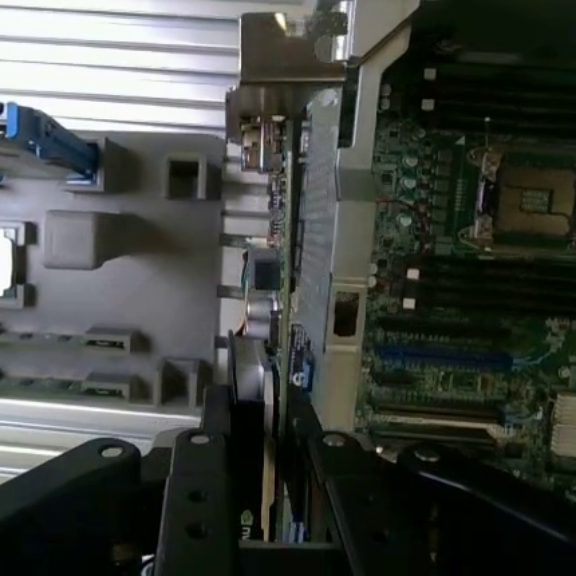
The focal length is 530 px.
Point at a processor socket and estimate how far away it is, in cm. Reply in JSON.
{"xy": [535, 204], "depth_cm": 36.8}
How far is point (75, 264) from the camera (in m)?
0.263
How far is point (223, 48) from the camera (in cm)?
39.5
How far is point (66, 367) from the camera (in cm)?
41.1
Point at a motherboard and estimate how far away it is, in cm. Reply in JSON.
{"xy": [502, 347], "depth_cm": 37.7}
